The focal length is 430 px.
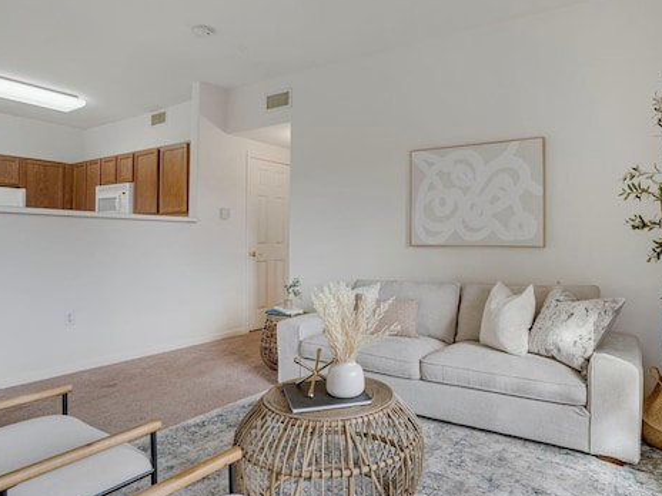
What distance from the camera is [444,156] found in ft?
11.2

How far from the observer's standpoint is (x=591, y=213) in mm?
2789

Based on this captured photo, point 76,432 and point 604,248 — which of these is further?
point 604,248

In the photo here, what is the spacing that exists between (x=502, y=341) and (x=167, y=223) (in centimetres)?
363

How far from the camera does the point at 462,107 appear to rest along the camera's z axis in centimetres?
338

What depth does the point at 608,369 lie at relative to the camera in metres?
2.02

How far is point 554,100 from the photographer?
295 cm

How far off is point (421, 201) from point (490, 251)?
707 mm

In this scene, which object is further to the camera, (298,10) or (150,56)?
(150,56)

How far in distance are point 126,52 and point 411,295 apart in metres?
3.37

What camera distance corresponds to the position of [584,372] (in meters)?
2.16

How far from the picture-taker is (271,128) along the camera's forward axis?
4868 mm

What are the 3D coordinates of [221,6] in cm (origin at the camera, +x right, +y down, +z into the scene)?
(-78, -177, 327)

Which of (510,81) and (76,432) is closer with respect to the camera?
(76,432)

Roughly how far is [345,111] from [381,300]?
1.85 metres

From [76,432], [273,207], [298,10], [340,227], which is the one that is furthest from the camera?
[273,207]

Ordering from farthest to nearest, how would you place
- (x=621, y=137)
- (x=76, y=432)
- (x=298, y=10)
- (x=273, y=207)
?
(x=273, y=207)
(x=298, y=10)
(x=621, y=137)
(x=76, y=432)

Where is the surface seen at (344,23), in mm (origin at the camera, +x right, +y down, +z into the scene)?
(118, -1761, 3396)

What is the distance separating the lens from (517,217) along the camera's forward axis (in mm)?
3065

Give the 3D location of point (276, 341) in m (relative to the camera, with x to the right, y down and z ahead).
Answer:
(-0.45, 0.79, 3.73)

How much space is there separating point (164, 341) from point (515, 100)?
4.06 meters

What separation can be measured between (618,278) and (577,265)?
0.26 m

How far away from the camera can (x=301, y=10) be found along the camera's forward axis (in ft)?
10.7
